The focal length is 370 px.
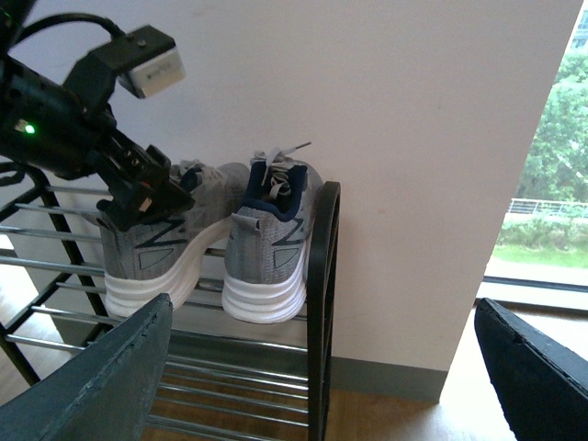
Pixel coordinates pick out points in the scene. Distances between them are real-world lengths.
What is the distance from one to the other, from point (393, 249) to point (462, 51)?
30.2 centimetres

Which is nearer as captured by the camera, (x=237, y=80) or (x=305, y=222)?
(x=305, y=222)

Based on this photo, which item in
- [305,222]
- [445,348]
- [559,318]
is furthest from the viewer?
[559,318]

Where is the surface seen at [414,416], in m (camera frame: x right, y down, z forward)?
(0.266, 0.424, 0.803)

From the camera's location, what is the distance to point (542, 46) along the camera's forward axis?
0.417 m

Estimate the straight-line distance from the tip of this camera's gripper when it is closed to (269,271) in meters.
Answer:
0.216

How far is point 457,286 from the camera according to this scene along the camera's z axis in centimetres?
62.6

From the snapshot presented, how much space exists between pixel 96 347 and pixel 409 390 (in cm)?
87.4

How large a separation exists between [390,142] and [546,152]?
642 millimetres

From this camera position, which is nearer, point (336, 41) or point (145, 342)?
point (145, 342)

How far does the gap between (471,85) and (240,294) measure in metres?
0.379

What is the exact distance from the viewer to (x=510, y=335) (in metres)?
0.084

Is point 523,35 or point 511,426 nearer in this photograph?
point 511,426

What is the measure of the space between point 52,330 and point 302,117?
93.6cm

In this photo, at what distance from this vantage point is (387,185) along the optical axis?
0.542m

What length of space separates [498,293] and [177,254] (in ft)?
3.493

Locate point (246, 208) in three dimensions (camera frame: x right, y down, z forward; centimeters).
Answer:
(-3.7, -1.3, 28.8)

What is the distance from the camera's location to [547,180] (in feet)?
3.132

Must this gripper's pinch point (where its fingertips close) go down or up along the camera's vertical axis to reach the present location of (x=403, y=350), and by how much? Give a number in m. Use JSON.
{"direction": "down", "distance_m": 0.231}

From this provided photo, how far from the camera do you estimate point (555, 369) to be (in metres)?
0.072

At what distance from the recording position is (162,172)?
0.299 metres

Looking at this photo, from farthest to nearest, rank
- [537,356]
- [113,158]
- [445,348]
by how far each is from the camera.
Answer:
[445,348] > [113,158] > [537,356]

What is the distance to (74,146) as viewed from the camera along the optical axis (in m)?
0.258

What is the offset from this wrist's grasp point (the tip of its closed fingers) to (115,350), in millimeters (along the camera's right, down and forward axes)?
(-44, 3, -26)

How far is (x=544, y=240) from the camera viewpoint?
3.500 ft

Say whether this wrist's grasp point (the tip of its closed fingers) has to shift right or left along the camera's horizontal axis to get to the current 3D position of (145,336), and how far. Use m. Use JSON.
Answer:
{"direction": "left", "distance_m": 0.042}

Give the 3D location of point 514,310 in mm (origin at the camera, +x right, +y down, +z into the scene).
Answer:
(653, 255, 1074)
